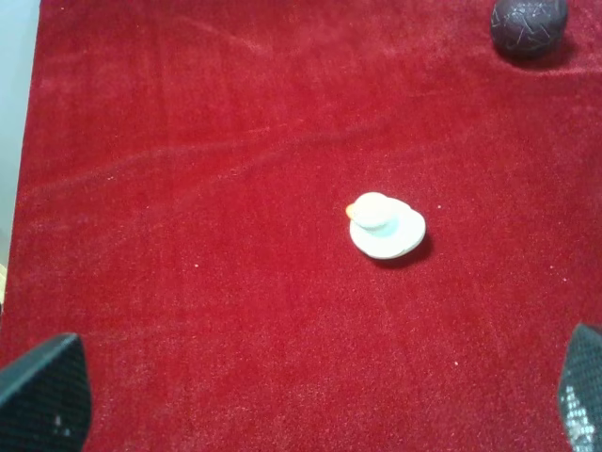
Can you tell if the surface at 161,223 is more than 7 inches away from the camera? Yes
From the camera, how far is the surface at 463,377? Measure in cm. 35.9 centimetres
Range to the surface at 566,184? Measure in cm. 42.8 centimetres
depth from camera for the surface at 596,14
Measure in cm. 50.7 centimetres
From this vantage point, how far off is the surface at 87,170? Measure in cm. 48.5 centimetres
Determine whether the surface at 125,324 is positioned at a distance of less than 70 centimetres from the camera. Yes
